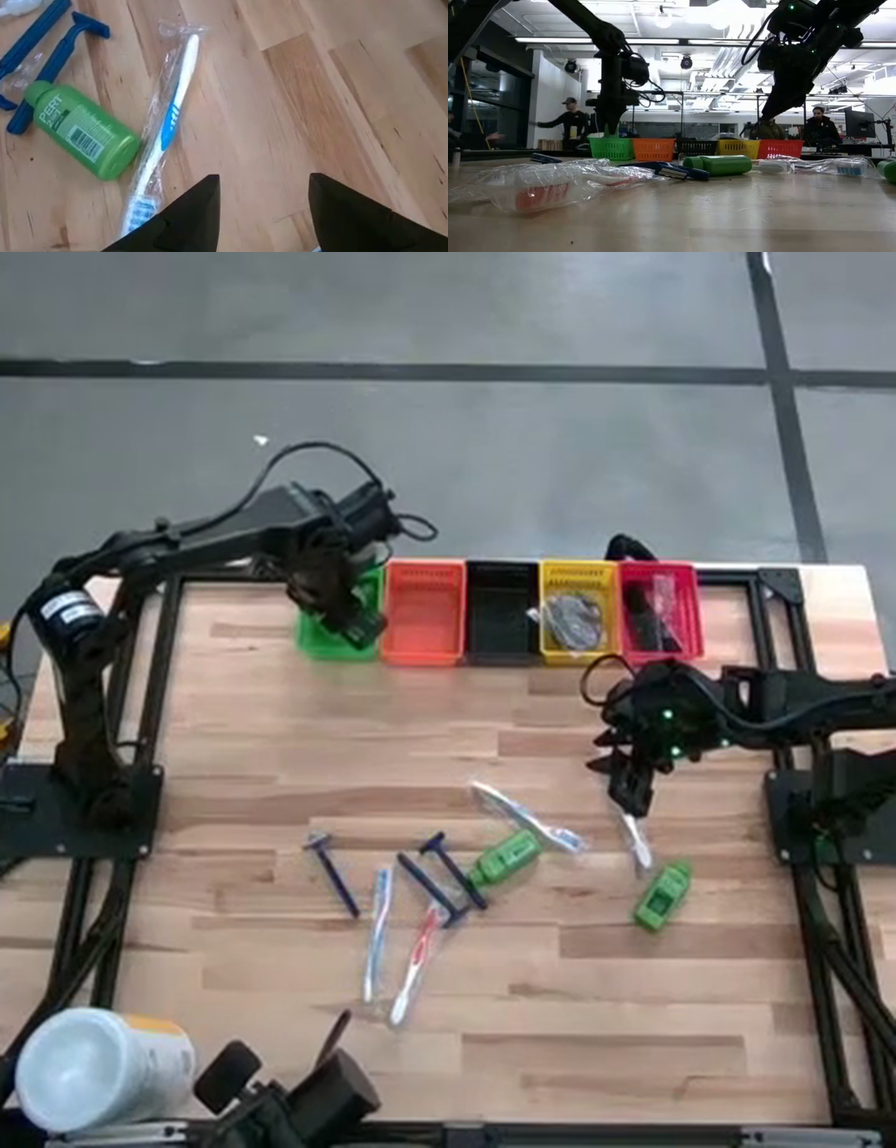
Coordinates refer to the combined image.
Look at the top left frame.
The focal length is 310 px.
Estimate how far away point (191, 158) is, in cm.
21.8
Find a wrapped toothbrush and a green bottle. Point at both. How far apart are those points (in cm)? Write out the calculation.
Wrapped toothbrush: at (162, 132), depth ≈ 21.6 cm
Green bottle: at (80, 132), depth ≈ 21.0 cm
Gap across the image ≈ 5.5 cm
Depth gap = 21.6 - 21.0 = 0.6 cm
Total distance = √(gap across the image² + depth gap²) = √(5.5² + 0.6²) = 5.5 cm
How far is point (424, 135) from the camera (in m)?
0.197
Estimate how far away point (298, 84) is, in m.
0.222
